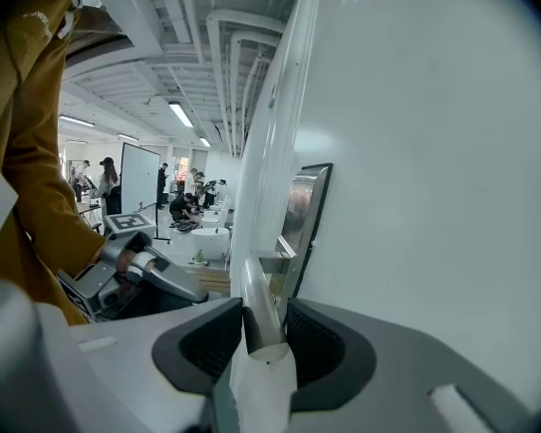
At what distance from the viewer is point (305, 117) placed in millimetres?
222

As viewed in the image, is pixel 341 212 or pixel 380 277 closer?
pixel 380 277

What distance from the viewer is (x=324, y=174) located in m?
0.145

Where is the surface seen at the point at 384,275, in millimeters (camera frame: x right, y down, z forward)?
(66, 33, 72)

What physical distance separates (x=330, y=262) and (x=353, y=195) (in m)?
0.059

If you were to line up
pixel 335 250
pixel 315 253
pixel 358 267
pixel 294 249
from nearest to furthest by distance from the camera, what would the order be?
1. pixel 358 267
2. pixel 335 250
3. pixel 315 253
4. pixel 294 249

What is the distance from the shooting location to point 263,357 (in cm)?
7.7

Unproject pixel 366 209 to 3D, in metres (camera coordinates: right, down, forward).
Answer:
(0.066, -0.006, 0.095)

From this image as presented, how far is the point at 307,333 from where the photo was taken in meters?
0.071

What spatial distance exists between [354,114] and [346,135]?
2.1 centimetres

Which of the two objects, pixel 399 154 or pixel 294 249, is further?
pixel 294 249

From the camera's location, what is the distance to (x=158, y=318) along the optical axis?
0.055 meters

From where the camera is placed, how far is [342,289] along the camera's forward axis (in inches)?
3.98

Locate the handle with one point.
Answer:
(258, 306)

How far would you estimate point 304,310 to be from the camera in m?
0.078

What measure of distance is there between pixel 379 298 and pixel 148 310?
223 mm

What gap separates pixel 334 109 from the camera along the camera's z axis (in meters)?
0.144

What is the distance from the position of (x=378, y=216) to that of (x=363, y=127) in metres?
0.074
